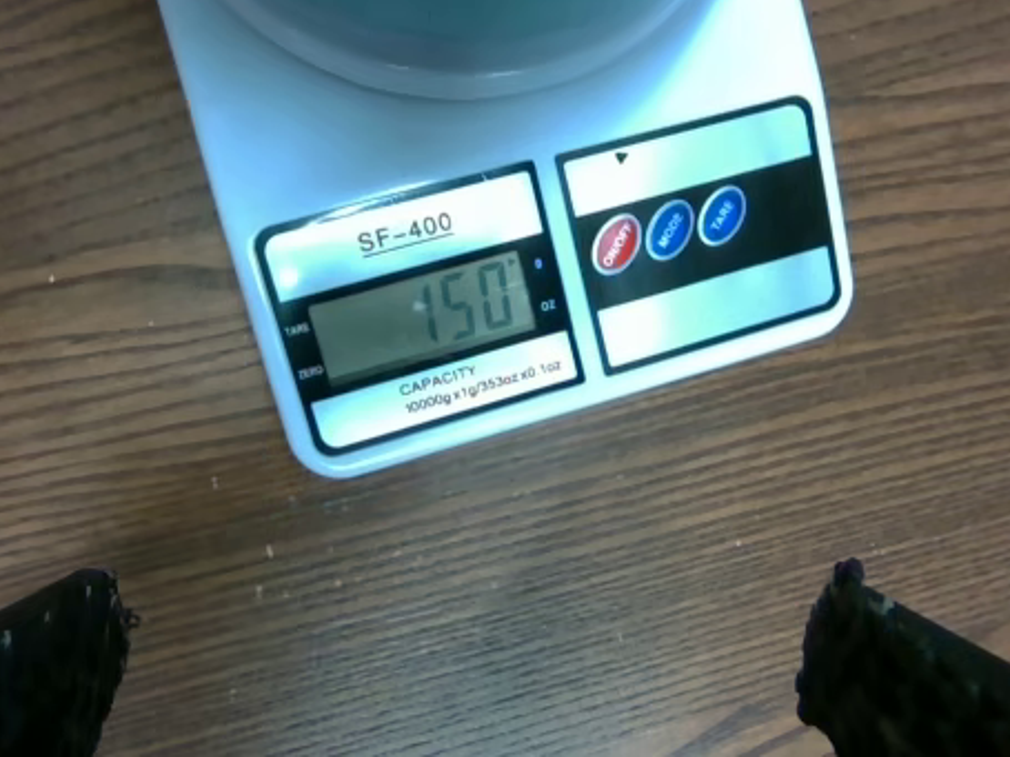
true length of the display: 5 cm.
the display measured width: 2 cm.
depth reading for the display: 18 cm.
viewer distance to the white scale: 18 cm.
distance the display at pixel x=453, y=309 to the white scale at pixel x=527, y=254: 2 cm.
